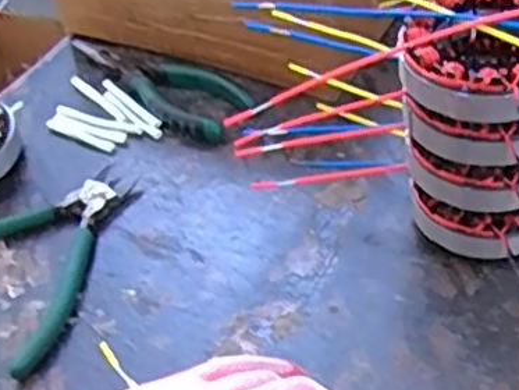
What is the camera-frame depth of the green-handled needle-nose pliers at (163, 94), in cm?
57.8
